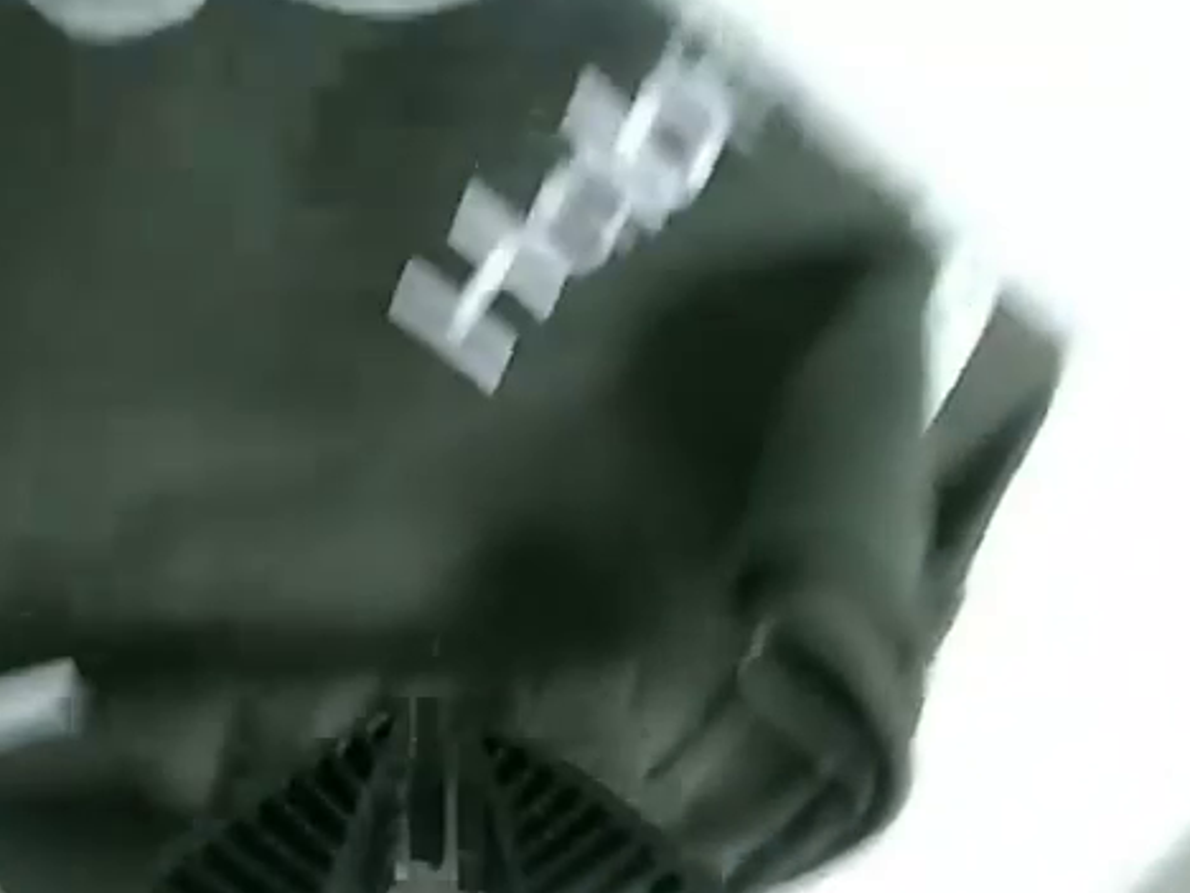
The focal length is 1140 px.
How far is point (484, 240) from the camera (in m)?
0.171
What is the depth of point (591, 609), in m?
0.183
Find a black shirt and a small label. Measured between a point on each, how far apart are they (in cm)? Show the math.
Black shirt: pixel (303, 423), depth ≈ 17.7 cm
Small label: pixel (16, 708), depth ≈ 18.4 cm
Gap in the image plane ≈ 6.5 cm
Depth gap = 18.4 - 17.7 = 0.7 cm
Total distance = √(gap in the image plane² + depth gap²) = √(6.5² + 0.7²) = 6.5 cm
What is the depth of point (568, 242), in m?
0.172
